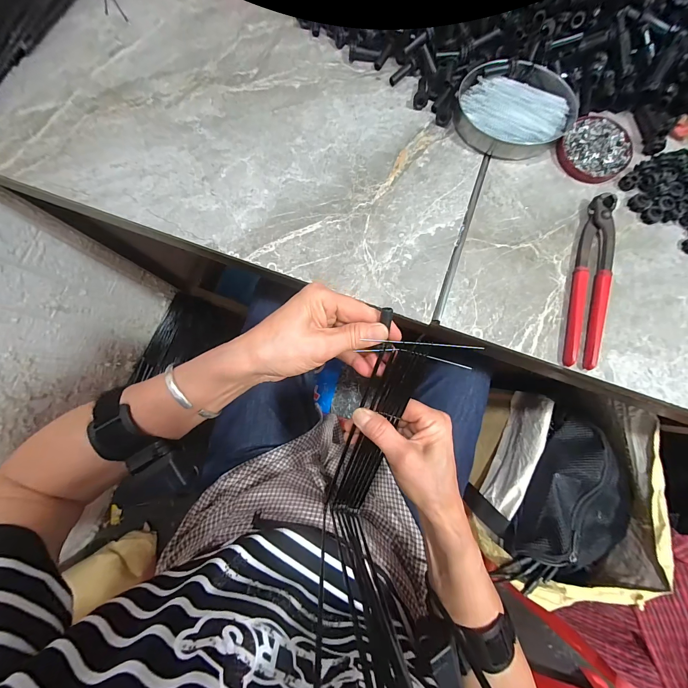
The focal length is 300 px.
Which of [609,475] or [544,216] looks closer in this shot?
[544,216]

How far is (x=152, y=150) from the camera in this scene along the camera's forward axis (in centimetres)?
36.0

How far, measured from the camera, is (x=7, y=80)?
1.211ft

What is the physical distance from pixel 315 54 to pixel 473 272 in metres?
0.345

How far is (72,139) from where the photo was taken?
1.180 ft

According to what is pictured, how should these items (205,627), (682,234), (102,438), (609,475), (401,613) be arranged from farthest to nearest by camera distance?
1. (609,475)
2. (682,234)
3. (401,613)
4. (102,438)
5. (205,627)

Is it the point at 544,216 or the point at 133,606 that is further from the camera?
the point at 544,216

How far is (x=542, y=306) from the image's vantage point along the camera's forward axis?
337 millimetres

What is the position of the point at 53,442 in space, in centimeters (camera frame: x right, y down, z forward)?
(-24.1, 8.1, 24.8)

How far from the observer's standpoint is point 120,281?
73.8 cm

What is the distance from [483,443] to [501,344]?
1.359 feet

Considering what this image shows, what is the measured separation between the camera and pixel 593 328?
1.070 feet

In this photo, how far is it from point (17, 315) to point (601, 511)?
3.459 ft

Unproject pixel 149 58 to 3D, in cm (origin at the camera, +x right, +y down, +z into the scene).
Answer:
(-24.7, -36.1, 37.9)

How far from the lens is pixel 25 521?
0.212 m

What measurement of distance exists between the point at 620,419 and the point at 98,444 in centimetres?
69.0

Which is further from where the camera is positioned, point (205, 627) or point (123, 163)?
point (123, 163)

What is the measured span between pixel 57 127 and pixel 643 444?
90.2 centimetres

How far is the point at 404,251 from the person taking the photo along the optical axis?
1.138 ft

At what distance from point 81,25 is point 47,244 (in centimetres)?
35.9

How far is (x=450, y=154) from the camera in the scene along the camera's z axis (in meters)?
0.365

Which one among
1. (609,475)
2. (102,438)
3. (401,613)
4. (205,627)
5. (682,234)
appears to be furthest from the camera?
(609,475)

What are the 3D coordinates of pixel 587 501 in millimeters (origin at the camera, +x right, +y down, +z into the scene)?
(379, 244, 465)
